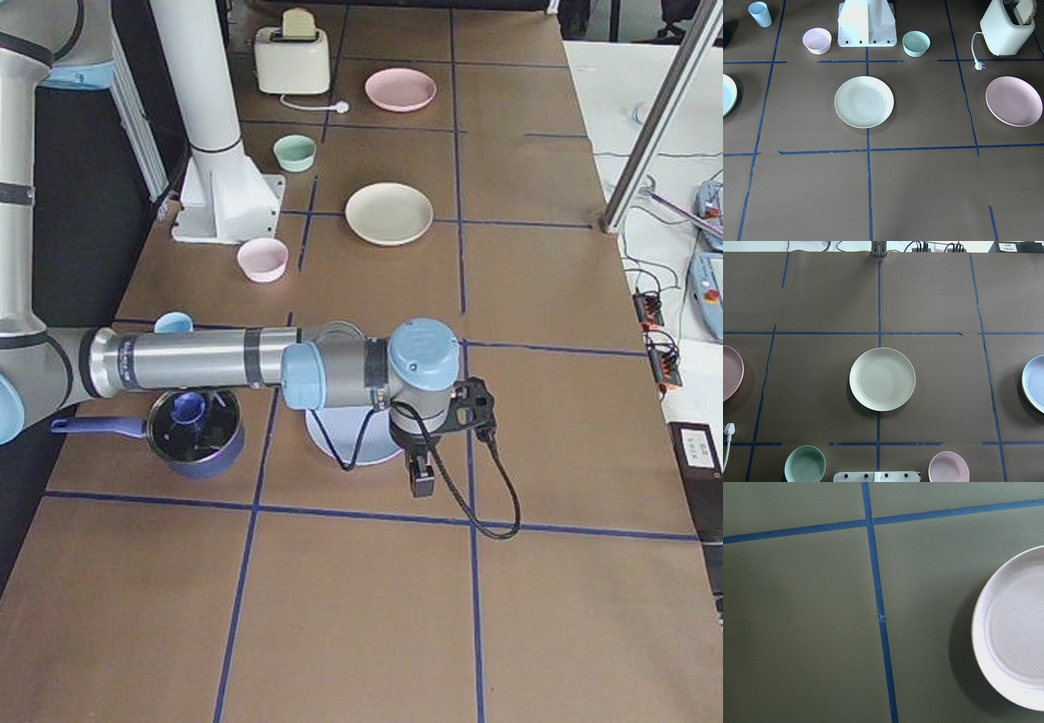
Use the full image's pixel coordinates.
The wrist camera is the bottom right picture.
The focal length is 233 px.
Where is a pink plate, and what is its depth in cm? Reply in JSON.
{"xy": [1016, 637], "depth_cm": 33.1}
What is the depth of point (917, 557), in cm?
32.7
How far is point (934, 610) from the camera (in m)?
0.334
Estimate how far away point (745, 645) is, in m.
0.332
